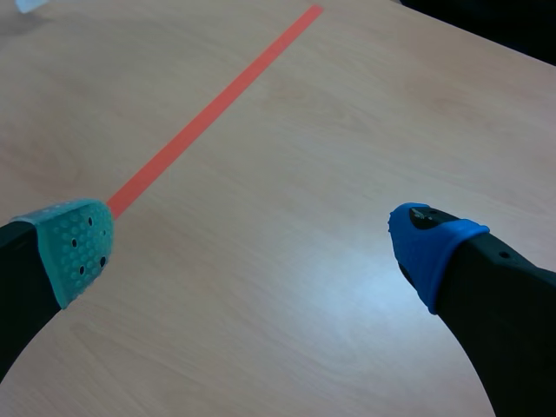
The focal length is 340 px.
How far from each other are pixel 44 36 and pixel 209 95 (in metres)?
0.232

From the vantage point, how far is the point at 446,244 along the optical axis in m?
0.087

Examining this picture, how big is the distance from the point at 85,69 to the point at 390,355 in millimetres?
454

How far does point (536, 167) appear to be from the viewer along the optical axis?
0.410 m

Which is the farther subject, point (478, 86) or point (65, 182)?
point (478, 86)

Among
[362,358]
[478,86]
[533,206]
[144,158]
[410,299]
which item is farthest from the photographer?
[478,86]

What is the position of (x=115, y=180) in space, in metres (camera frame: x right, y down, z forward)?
(-0.166, -0.026, 0.334)

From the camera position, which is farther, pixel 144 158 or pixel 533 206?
pixel 533 206

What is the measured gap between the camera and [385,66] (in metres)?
0.474

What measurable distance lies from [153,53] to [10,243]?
0.428m

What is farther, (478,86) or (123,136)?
(478,86)

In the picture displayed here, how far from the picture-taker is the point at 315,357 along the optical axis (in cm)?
27.4

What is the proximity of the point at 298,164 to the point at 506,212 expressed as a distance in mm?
234

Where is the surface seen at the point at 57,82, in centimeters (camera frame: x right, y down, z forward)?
(-26.2, -14.5, 38.9)

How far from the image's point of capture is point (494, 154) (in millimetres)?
412

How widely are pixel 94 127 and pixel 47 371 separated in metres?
0.239

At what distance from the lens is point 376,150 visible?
1.291 ft

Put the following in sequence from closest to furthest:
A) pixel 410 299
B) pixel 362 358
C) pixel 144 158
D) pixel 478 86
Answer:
pixel 362 358 → pixel 410 299 → pixel 144 158 → pixel 478 86

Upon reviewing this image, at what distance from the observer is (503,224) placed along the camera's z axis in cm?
36.0

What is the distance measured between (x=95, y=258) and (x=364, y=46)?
49.7cm

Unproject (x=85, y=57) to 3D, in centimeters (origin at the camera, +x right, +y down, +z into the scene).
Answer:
(-24.5, -18.4, 41.5)

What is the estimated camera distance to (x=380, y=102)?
43.6 cm

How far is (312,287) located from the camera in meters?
0.303
